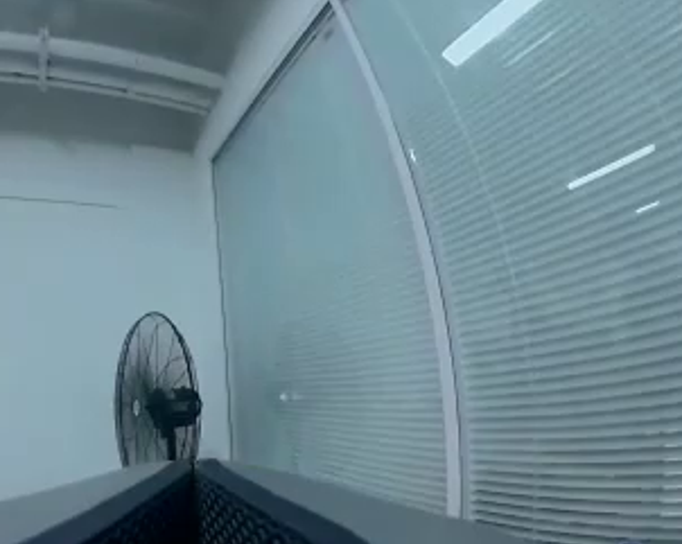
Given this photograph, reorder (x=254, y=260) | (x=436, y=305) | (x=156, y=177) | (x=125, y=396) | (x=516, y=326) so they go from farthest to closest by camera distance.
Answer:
(x=156, y=177)
(x=254, y=260)
(x=125, y=396)
(x=436, y=305)
(x=516, y=326)

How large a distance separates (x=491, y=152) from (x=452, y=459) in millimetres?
656

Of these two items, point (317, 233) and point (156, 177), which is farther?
point (156, 177)

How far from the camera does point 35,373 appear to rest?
3.280 feet

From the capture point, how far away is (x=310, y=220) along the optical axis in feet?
3.861

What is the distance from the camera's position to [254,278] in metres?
1.409

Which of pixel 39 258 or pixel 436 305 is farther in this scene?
pixel 39 258

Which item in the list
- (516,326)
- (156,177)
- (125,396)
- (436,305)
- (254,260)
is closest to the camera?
(516,326)

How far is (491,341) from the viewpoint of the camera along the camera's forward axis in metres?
0.732

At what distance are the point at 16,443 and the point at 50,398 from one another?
0.248 m

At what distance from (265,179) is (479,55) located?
3.004 feet

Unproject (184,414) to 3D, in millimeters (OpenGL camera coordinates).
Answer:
(-566, -554, -1139)

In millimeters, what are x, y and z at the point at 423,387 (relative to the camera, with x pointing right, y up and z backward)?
(204, -267, -828)

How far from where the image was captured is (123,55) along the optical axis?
1.291 m

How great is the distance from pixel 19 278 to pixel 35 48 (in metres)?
1.111

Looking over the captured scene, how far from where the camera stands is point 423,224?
86.8cm

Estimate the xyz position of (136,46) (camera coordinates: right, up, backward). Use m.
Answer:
(-1.156, 1.475, -1.660)

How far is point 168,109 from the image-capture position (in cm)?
195.9

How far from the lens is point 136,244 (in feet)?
4.965

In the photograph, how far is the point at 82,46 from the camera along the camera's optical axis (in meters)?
1.132

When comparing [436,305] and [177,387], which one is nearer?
[436,305]

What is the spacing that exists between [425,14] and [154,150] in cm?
164.2

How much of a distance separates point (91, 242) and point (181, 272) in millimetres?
496
